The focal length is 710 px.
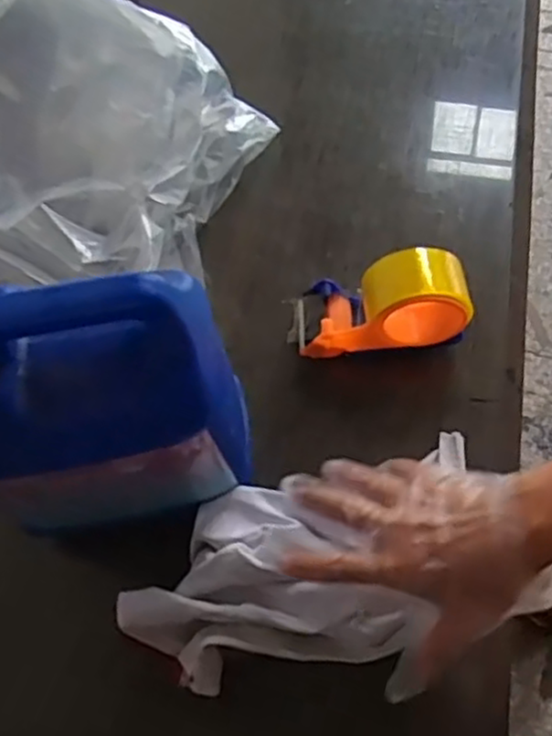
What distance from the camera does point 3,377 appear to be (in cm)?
42.5

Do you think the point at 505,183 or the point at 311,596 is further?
the point at 505,183

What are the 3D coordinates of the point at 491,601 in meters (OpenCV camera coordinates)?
(0.136, 0.144, 0.443)

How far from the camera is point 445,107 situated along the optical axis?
78.2cm

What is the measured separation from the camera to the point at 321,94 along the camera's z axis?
0.81 m

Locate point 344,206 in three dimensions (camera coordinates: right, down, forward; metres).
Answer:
(0.074, -0.172, 0.736)

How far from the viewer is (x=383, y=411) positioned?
660 mm

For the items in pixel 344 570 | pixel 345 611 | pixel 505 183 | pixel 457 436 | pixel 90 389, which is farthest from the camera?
pixel 505 183

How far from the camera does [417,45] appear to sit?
0.83 meters

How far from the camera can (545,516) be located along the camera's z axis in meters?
0.42

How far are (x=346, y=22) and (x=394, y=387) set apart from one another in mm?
481

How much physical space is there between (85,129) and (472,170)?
420mm

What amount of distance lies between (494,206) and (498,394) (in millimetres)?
218

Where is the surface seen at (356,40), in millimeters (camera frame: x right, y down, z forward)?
(100, -403, 837)

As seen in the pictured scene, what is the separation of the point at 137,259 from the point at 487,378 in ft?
1.13

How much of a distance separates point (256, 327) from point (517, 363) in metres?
0.25

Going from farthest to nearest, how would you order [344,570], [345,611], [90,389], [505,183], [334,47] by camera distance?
[334,47], [505,183], [345,611], [344,570], [90,389]

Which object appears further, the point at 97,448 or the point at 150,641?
the point at 150,641

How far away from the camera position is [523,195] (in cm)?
73.6

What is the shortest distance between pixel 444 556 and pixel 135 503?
246mm

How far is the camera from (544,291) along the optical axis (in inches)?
61.27

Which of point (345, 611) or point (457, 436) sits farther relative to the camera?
point (457, 436)

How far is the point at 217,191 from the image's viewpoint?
753 mm
